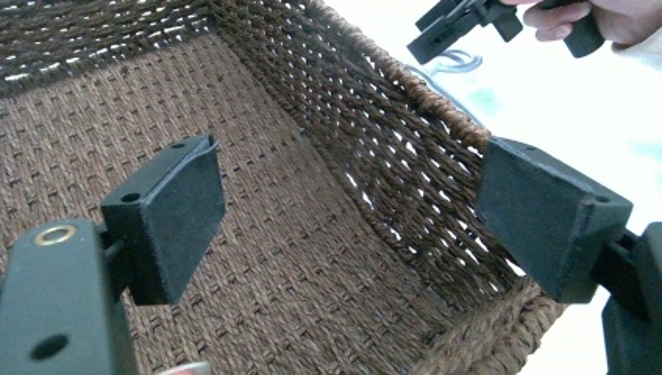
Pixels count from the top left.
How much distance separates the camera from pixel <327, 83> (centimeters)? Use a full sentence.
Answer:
Pixel <327, 83> sits 22.3 centimetres from the camera.
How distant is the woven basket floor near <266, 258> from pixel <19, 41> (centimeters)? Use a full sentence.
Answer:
The vector from pixel <19, 41> to the woven basket floor near <266, 258> has a length of 27.5 centimetres.
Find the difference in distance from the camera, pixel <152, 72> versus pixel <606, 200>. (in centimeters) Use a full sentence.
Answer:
With pixel <606, 200> set to zero depth, pixel <152, 72> sits at 24.5 centimetres.
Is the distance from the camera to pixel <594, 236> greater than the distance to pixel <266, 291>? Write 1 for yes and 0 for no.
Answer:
0
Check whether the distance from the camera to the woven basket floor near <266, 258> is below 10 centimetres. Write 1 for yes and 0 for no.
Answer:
0
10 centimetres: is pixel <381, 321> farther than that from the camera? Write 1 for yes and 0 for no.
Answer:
1
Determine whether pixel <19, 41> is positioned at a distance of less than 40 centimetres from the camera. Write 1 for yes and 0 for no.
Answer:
1
